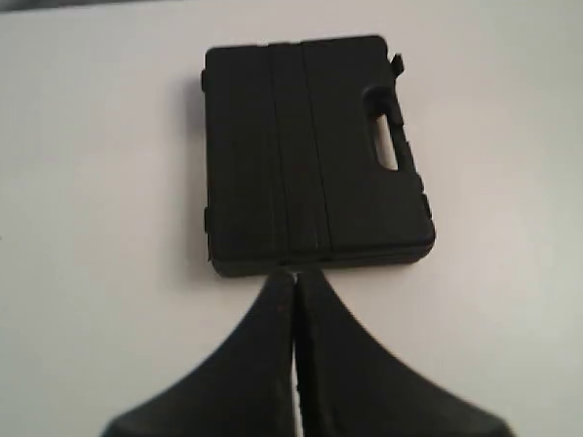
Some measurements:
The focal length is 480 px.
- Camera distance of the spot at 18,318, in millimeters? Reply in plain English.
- It's about 480 mm away.
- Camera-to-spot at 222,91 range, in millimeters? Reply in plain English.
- That's 512 mm.
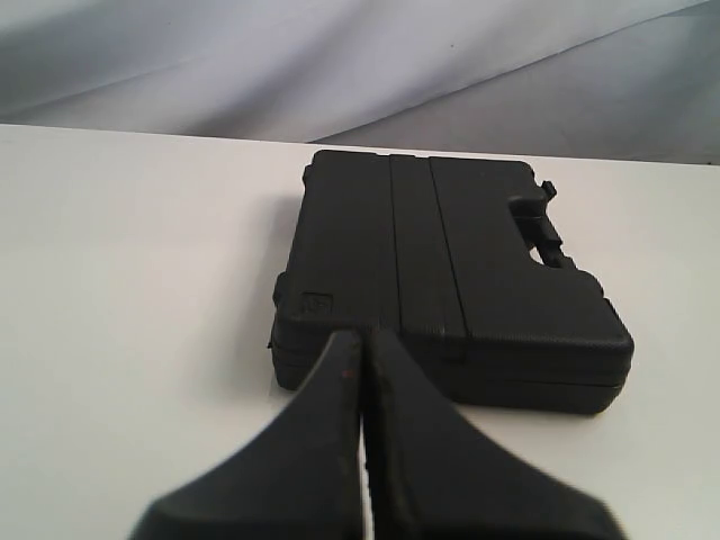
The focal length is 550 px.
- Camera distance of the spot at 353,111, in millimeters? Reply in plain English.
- It's about 963 mm away.
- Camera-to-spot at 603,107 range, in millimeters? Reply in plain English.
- That's 972 mm.
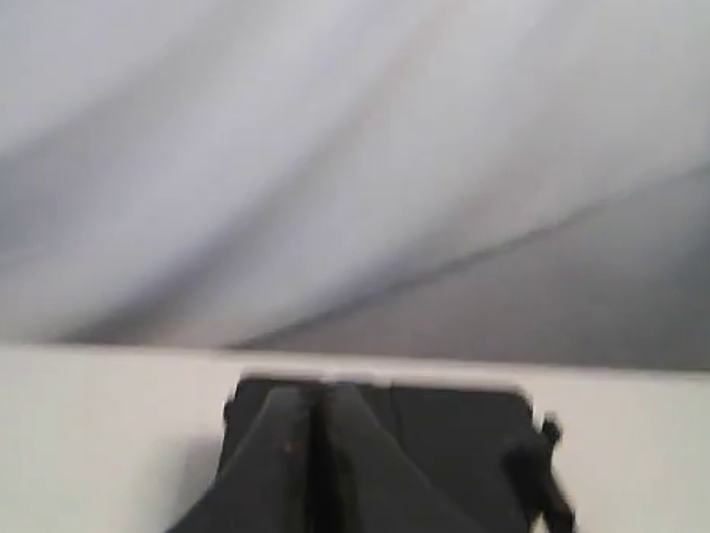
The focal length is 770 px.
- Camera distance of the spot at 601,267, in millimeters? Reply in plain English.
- It's about 1035 mm away.
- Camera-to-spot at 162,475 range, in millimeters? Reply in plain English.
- That's 530 mm.
